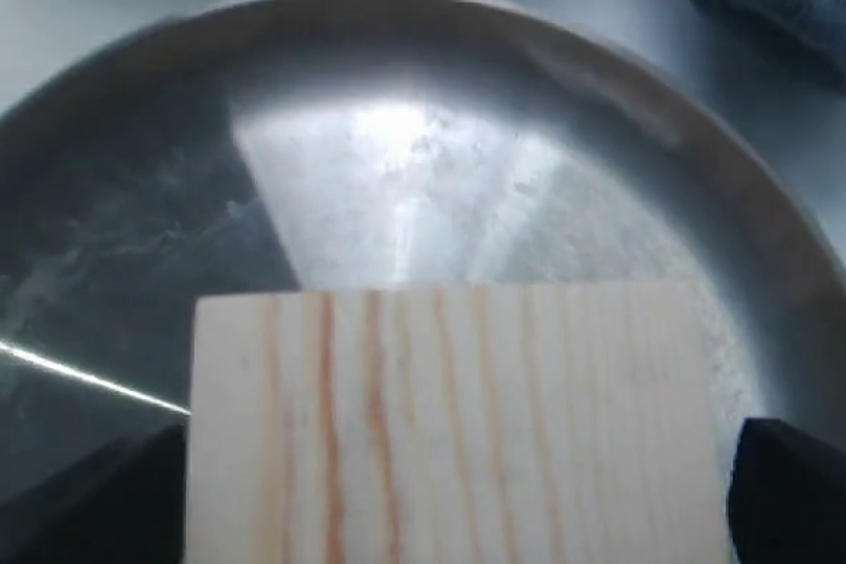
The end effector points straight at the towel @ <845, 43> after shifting 100 millimeters to the right and 72 millimeters up.
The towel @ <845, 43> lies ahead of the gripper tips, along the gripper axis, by 98 millimeters.
